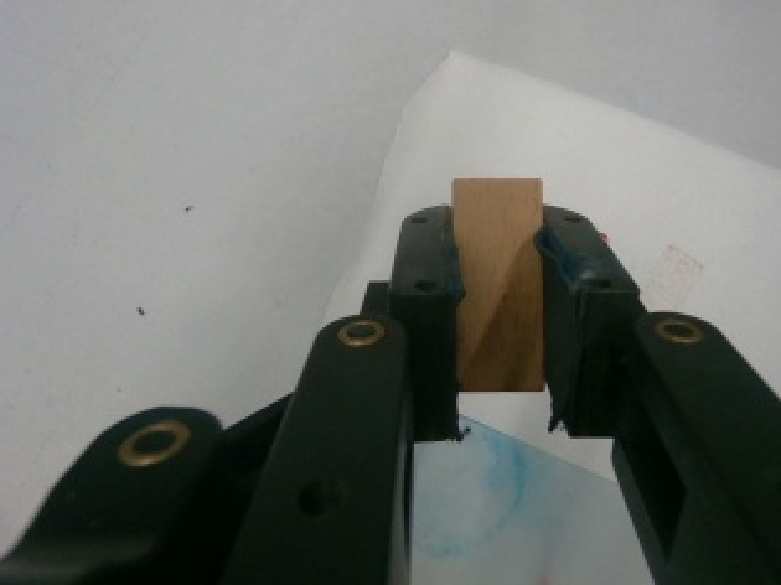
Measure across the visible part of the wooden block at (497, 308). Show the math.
Real size: about 4.0 cm
Opposite edges: (496, 179), (499, 389)
Size in the image = sqrt((499 - 496)^2 + (389 - 179)^2) = 210 px
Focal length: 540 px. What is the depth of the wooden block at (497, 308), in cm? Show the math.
Distance from the camera = focal length * real size / size in the image = 540 * 4.0 / 210 = 10.3 cm
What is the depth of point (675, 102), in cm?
17.6
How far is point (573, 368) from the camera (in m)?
0.085
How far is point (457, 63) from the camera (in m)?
0.181
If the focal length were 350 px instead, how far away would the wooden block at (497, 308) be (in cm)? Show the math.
Distance from the camera = focal length * real size / size in the image = 350 * 4.0 / 210 = 6.7 cm
